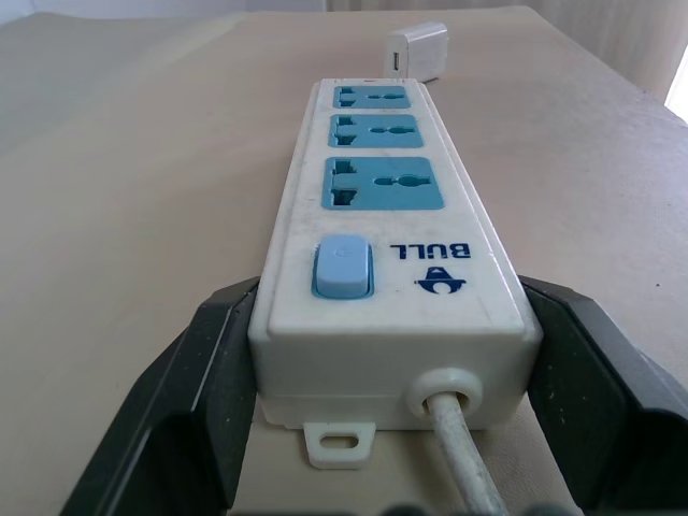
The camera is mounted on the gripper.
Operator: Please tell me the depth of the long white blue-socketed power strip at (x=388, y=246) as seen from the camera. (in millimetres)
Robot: around 99 millimetres
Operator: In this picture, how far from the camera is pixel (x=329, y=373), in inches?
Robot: around 3.4 inches
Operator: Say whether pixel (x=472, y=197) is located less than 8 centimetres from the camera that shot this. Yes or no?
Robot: no
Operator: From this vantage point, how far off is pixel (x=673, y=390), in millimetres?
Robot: around 60 millimetres
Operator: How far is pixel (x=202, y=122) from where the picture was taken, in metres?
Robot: around 0.277 metres
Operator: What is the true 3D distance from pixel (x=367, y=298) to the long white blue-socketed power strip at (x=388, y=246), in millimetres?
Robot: around 18 millimetres
